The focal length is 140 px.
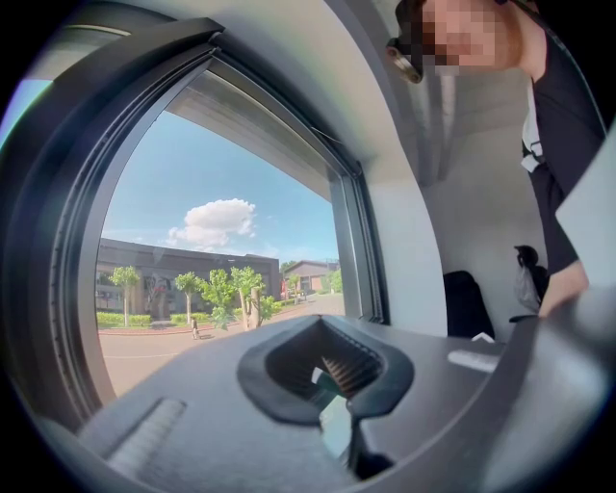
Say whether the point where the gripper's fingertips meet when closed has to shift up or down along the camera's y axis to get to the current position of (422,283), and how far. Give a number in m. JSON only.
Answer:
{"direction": "down", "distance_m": 0.122}

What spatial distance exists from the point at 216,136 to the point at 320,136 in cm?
34.4

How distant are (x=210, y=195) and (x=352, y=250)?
0.602m

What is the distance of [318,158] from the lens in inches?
25.17

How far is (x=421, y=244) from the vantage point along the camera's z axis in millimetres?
545

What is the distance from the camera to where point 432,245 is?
0.513 metres

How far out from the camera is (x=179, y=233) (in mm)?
238

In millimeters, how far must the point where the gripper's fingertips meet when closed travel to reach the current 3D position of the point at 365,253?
579

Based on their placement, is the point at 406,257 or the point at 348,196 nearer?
the point at 406,257

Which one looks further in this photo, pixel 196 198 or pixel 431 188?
pixel 431 188

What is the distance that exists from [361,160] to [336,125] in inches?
11.21

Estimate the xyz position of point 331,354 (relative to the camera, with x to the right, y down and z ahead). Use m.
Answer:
(0.013, 0.080, 0.088)

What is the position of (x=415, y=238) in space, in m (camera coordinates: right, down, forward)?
(0.450, -0.019, 0.563)

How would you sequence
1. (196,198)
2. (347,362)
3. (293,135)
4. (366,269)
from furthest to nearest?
(366,269), (293,135), (196,198), (347,362)

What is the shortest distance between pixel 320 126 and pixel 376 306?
2.498 ft

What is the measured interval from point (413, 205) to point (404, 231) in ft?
0.419

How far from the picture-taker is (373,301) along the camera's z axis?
1.938 ft

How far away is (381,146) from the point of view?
0.651m

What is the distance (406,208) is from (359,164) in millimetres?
376

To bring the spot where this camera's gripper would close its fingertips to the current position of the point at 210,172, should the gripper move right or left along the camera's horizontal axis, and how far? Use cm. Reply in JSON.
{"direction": "left", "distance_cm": 26.4}

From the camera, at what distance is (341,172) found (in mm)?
718

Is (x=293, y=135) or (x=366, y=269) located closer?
(x=293, y=135)

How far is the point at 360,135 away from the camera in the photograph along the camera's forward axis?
23.09 inches

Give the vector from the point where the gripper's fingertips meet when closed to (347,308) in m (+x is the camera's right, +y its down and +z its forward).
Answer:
(0.163, 0.268, 0.551)

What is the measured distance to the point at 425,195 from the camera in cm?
133.9

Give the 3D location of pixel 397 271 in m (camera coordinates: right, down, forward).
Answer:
(0.381, 0.129, 0.599)

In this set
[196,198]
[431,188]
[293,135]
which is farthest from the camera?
[431,188]
